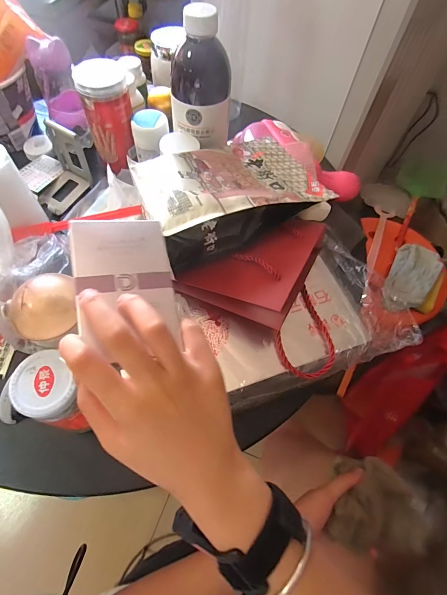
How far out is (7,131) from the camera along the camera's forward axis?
55.4cm

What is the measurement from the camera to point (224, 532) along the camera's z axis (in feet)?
0.71

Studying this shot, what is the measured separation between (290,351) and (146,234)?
1.006 ft

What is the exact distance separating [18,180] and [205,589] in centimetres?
53.0

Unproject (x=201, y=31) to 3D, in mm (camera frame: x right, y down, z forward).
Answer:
(-27, -314, 381)

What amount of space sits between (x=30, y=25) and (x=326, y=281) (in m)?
0.64

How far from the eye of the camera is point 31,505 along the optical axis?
906mm

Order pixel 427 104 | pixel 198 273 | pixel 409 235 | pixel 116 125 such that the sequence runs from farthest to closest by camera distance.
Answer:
pixel 427 104 > pixel 409 235 > pixel 116 125 > pixel 198 273

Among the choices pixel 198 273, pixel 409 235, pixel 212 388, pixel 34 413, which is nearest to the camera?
pixel 212 388

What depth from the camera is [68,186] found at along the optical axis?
1.794ft

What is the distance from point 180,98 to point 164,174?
0.13 m

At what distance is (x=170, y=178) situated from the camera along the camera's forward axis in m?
0.38

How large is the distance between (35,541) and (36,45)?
46.73 inches

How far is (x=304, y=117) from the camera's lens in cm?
66.9

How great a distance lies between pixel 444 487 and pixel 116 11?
162.7cm

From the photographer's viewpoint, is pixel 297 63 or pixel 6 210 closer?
pixel 6 210

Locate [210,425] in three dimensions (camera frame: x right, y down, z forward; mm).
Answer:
(-9, 87, 220)

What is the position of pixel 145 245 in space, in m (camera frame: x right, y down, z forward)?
(-0.066, -0.045, 0.274)

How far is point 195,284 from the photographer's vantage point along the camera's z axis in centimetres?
37.1

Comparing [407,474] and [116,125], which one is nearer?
[116,125]

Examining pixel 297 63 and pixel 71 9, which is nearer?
pixel 297 63

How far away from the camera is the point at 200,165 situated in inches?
15.51

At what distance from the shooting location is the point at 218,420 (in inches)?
8.89
